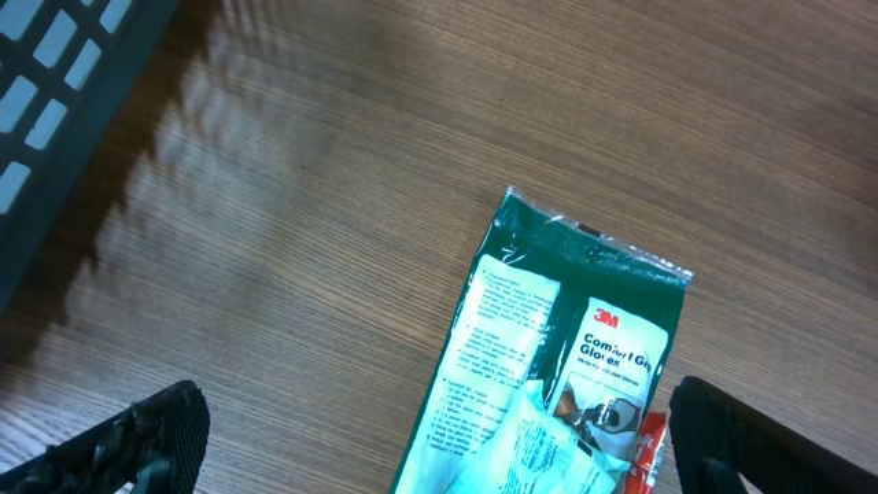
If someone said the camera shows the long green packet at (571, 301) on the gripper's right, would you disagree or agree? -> agree
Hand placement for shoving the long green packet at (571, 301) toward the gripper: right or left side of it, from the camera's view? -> right
